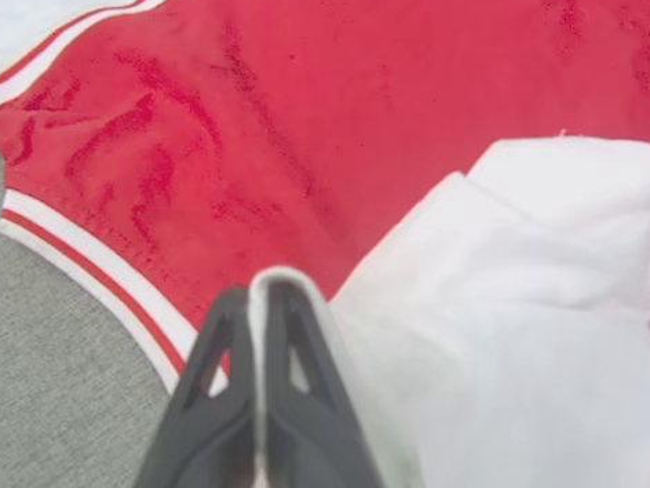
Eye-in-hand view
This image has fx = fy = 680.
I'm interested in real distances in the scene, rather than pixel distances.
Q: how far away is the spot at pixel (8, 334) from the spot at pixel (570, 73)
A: 20.6 cm
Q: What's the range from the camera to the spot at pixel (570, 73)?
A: 23.8 cm
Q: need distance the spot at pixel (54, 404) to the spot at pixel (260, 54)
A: 14.6 cm
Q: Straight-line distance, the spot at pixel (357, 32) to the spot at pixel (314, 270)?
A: 10.7 cm
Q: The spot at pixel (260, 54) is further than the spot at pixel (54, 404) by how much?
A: 6.3 cm
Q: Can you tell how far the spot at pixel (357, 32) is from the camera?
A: 25.9 cm
